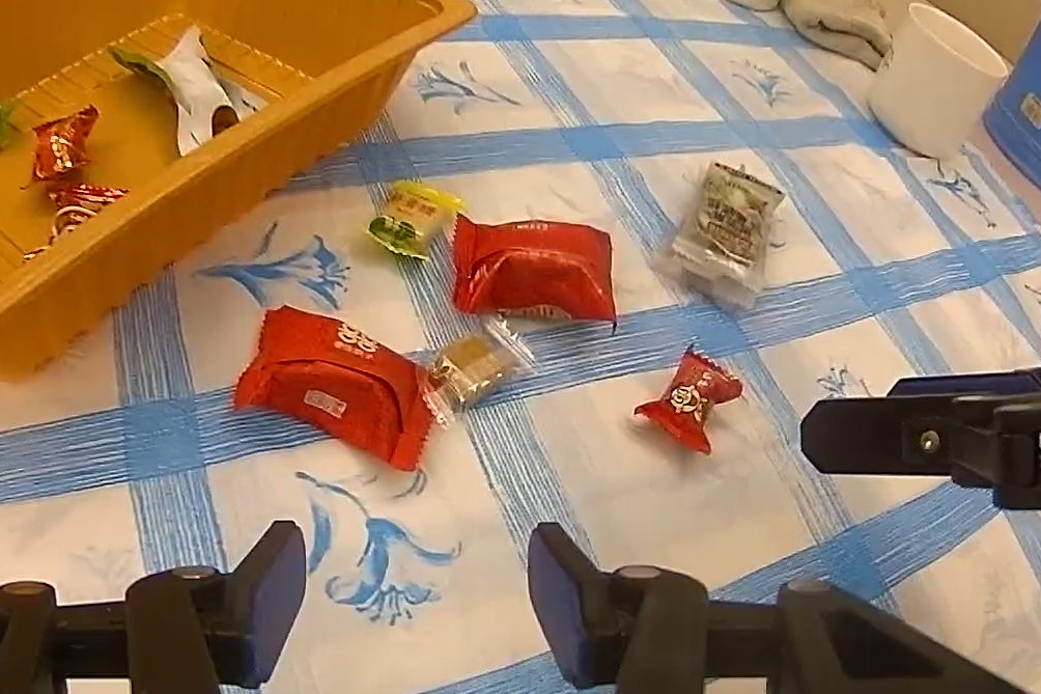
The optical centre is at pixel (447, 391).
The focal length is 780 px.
[request] Find the red wrapper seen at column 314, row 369 in the camera frame (x forward, y right, z up) and report its coordinates in centimeters.
[reply] (24.0, -3.3, -0.6)
[request] Tell me the x, y and z of the white cup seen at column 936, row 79 as seen from the camera, in centimeters, with x forward, y right, z up.
[reply] (39.4, 33.1, 17.3)
